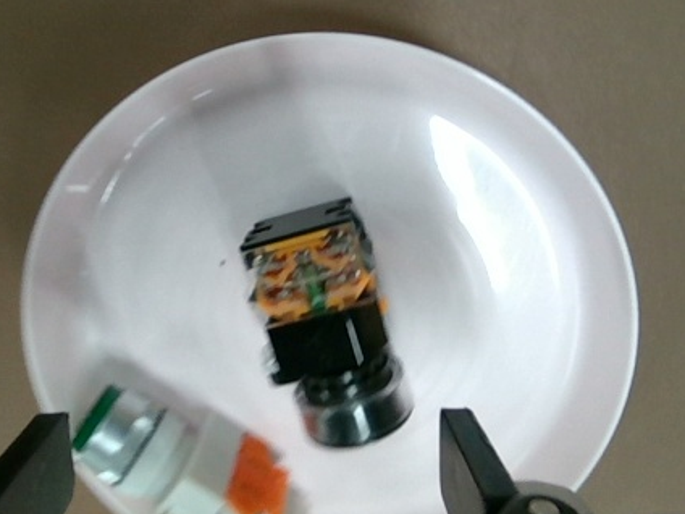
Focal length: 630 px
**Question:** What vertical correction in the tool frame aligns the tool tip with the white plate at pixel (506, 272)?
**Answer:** 1.3 in up

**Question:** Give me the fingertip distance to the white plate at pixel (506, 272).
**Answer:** 3.4 in

